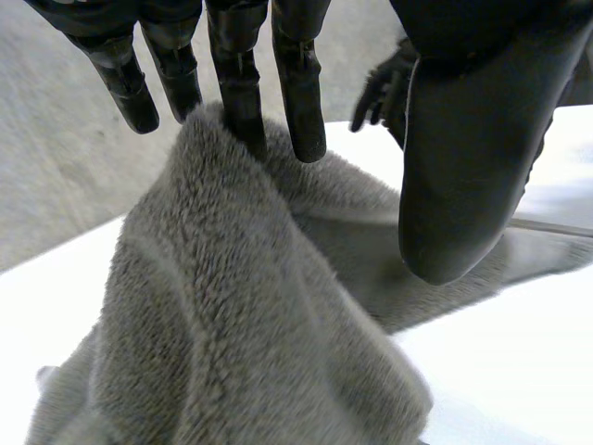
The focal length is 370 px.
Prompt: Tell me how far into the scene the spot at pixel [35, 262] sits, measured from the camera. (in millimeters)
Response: approximately 579 millimeters

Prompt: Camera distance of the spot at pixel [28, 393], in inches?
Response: approximately 13.4 inches

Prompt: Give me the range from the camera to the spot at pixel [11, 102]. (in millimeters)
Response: approximately 558 millimeters

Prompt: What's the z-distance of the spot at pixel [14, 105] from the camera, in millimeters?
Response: approximately 562 millimeters

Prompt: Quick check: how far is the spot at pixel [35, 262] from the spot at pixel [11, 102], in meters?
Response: approximately 0.252 meters

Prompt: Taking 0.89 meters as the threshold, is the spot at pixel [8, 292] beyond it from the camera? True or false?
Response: false

